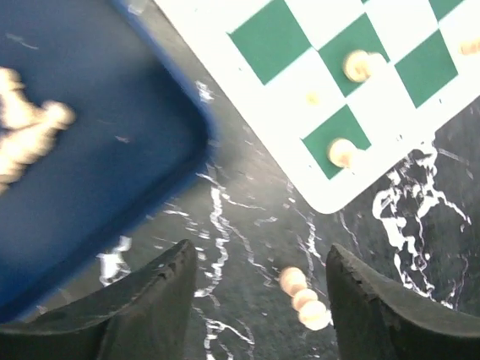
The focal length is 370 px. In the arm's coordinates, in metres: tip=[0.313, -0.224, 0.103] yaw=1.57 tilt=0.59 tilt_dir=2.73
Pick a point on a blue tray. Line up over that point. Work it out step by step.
Blue tray: pixel (128, 155)
Spot straight below the gripper: (225, 190)
Gap right in the picture ≈ -0.054 m
Gap up in the picture ≈ 0.025 m
Picture right, in the arm's axes = (cos(yaw), sin(yaw)) = (cos(1.57), sin(1.57)) = (0.001, 1.000)
Picture up, in the arm's axes = (-sin(yaw), cos(yaw)) = (-1.000, 0.001)
Move = gap right × picture right + gap up × picture up = -0.054 × (0.001, 1.000) + 0.025 × (-1.000, 0.001) = (-0.025, -0.054) m
New position = tip + move = (0.313, -0.224) + (-0.025, -0.054) = (0.288, -0.278) m
Distance to move = √((-0.025)² + (-0.054)²) = 0.060 m
Lined up before moving (within 0.02 m)? 0.060 ≥ 0.02, so no
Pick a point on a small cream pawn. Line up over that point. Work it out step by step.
Small cream pawn: pixel (362, 63)
Spot straight below the gripper: (225, 190)
Gap right in the picture ≈ 0.079 m
Gap up in the picture ≈ 0.074 m
Picture right, in the arm's axes = (cos(yaw), sin(yaw)) = (cos(1.57), sin(1.57)) = (0.001, 1.000)
Picture up, in the arm's axes = (-sin(yaw), cos(yaw)) = (-1.000, 0.001)
Move = gap right × picture right + gap up × picture up = 0.079 × (0.001, 1.000) + 0.074 × (-1.000, 0.001) = (-0.074, 0.079) m
New position = tip + move = (0.313, -0.224) + (-0.074, 0.079) = (0.239, -0.145) m
Distance to move = √((-0.074)² + 0.079²) = 0.108 m
Lined up before moving (within 0.02 m)? 0.108 ≥ 0.02, so no
